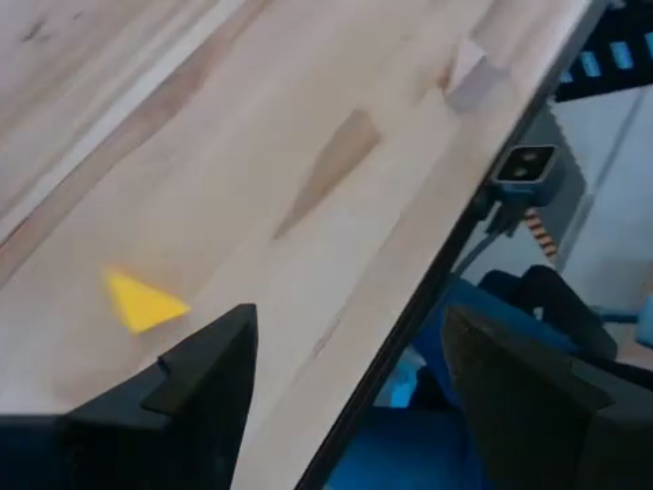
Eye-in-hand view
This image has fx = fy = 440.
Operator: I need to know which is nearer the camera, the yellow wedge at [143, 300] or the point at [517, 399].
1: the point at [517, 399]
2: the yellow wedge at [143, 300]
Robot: 1: the point at [517, 399]
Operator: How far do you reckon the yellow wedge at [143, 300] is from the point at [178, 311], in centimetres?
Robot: 1.7 cm
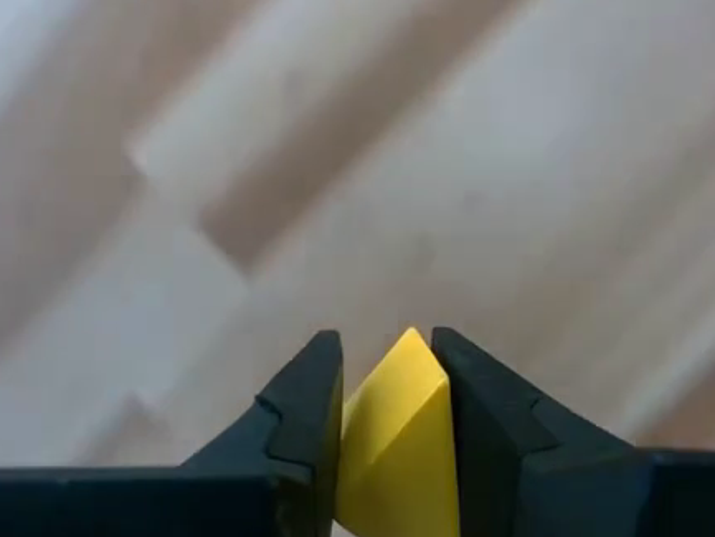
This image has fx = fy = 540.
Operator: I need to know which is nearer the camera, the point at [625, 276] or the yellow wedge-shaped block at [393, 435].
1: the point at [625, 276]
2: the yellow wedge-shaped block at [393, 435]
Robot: 2: the yellow wedge-shaped block at [393, 435]
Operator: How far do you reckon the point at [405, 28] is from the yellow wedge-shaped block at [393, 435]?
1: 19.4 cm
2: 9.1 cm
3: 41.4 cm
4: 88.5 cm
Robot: 2: 9.1 cm
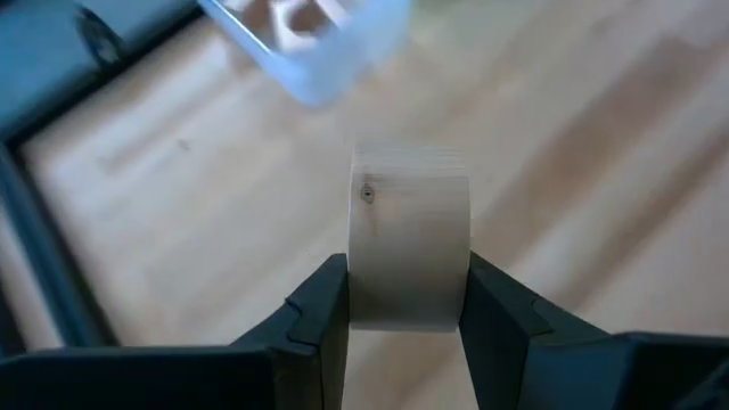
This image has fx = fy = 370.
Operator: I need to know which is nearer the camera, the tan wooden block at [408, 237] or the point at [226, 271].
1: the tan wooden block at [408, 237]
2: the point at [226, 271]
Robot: 1: the tan wooden block at [408, 237]
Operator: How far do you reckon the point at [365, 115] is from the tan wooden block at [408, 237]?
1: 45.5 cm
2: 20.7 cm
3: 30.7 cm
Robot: 2: 20.7 cm
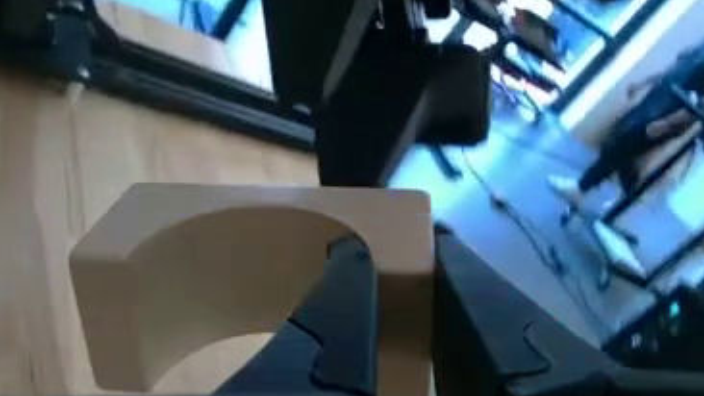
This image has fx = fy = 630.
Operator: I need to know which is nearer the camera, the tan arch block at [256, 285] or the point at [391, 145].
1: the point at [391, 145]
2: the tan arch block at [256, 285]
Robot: 2: the tan arch block at [256, 285]
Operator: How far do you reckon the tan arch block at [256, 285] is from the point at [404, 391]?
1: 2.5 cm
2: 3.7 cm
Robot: 2: 3.7 cm
